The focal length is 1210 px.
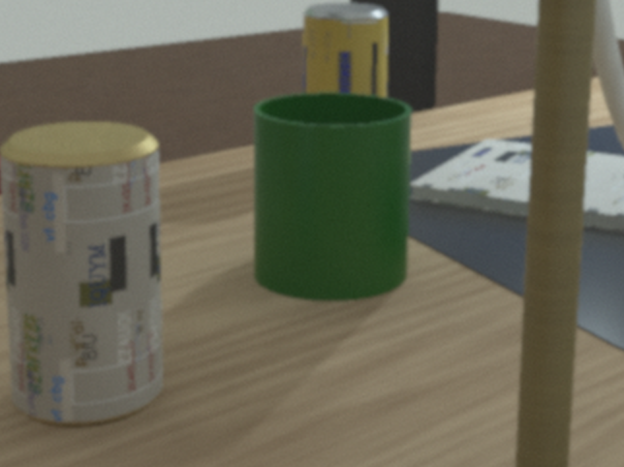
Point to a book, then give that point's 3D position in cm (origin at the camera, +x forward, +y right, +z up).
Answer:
(607, 194), at (83.8, 20.8, 2.6)

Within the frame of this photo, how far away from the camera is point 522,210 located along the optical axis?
82.6 cm

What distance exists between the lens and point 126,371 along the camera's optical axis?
21.18 inches

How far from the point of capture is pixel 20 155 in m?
0.509

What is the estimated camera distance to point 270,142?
26.30 inches

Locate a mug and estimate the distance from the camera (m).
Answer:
(332, 194), 0.661 m

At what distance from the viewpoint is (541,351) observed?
324mm

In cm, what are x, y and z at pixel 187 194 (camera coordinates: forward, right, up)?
(87.7, -8.9, 2.8)

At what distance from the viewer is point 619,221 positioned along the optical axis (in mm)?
794

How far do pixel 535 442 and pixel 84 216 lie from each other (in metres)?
0.243

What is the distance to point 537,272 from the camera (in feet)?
1.043

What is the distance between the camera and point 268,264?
0.692 metres

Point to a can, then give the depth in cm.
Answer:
(82, 272), 51.6 cm

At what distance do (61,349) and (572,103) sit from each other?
29.4 centimetres

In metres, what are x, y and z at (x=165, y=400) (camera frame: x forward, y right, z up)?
(0.567, -0.066, -0.075)
